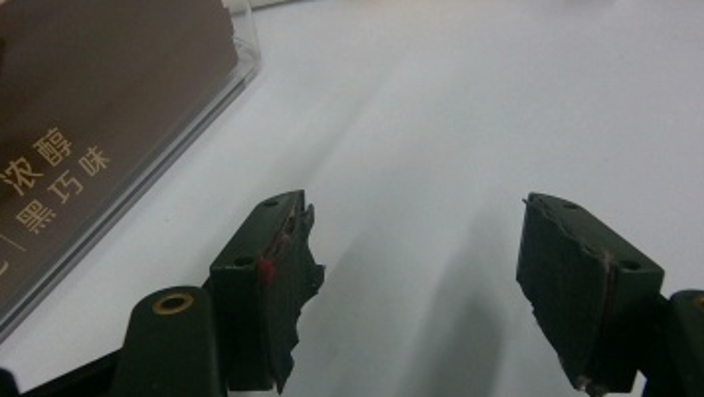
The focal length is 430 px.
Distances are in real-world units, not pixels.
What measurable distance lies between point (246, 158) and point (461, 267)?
7.5 cm

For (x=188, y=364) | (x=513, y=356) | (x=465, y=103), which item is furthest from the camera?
(x=465, y=103)

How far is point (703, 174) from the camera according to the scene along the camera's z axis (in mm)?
138

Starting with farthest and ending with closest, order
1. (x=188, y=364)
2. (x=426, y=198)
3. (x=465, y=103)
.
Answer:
(x=465, y=103), (x=426, y=198), (x=188, y=364)

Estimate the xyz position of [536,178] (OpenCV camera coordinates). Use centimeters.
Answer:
(6.0, -0.6, 13.7)

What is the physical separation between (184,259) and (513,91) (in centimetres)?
12.5

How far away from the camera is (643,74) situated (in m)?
0.161

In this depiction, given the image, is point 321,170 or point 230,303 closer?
point 230,303

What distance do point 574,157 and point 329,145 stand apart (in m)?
0.082

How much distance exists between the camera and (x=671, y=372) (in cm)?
5.8

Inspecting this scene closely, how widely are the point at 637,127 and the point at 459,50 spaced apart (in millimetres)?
71

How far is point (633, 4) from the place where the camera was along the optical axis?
0.182 meters

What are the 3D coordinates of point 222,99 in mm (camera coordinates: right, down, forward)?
(-43, -33, 145)

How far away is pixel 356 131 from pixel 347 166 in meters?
0.015

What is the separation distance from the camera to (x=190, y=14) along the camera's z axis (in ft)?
0.392

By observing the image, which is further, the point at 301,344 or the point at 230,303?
the point at 301,344

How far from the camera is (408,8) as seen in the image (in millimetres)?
178

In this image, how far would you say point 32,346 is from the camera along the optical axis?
11.0cm

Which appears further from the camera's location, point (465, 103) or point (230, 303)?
point (465, 103)

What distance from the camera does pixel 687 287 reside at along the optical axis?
11.6cm

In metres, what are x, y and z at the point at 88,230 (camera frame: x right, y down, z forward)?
(-0.070, 0.009, 0.118)

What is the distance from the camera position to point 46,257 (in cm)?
10.9
